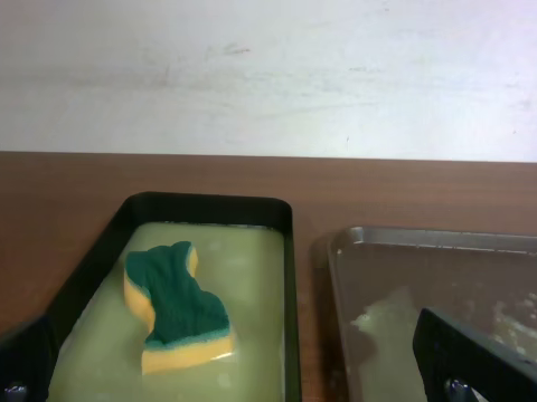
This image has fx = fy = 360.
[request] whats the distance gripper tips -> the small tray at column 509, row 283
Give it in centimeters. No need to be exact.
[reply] 37 cm.
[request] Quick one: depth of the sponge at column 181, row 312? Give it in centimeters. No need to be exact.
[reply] 28 cm.
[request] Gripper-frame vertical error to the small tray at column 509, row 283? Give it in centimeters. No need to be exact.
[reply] 15 cm down.
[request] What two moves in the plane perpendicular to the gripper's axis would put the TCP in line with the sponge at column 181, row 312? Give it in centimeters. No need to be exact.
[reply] 4 cm left, 12 cm down.
